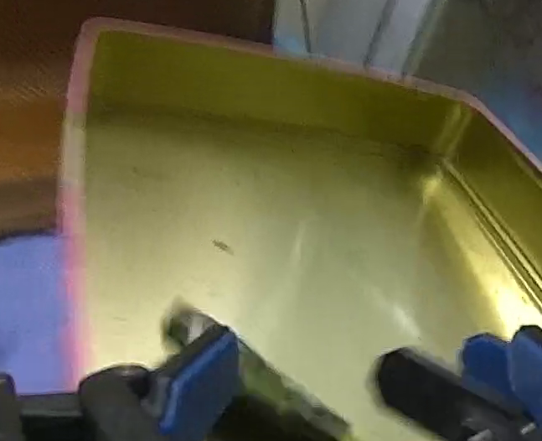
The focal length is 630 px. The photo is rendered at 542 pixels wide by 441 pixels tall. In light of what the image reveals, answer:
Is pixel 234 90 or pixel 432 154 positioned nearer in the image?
pixel 234 90

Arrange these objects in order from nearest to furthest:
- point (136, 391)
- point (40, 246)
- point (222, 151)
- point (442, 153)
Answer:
point (136, 391) → point (40, 246) → point (222, 151) → point (442, 153)

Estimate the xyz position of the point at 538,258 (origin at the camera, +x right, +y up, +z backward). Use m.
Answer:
(0.184, -0.028, -0.402)

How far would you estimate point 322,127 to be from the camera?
45.9 centimetres

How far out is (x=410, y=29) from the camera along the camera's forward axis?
2.002 ft

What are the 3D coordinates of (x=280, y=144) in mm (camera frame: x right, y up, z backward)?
(6, 55, -451)

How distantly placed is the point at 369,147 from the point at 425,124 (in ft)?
0.16

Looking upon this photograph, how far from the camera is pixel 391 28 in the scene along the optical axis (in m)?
0.62

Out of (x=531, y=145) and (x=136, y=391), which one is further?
(x=531, y=145)

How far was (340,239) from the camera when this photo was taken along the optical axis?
0.38 meters

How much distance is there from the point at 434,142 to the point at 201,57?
20.5 centimetres

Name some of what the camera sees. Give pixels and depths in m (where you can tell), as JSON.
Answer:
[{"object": "tin", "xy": [283, 203], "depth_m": 0.393}, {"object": "dark packet", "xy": [283, 412]}]

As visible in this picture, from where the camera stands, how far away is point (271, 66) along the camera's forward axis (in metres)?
0.41

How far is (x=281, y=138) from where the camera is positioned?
17.80 inches

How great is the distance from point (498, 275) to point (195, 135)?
230mm

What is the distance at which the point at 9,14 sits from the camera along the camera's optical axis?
0.38 meters

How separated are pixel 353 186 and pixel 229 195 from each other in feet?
0.33

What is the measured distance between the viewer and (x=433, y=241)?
0.41 m
